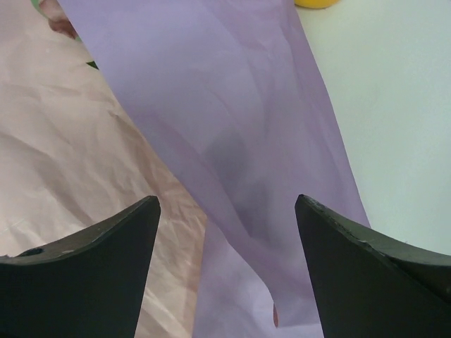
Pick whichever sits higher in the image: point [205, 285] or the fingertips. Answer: In the image, the fingertips appear higher than point [205, 285].
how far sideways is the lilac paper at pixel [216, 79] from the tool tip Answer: My estimate is 8 millimetres left.
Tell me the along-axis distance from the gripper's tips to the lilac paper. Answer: Approx. 100 millimetres.
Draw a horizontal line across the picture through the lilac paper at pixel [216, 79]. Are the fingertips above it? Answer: No.
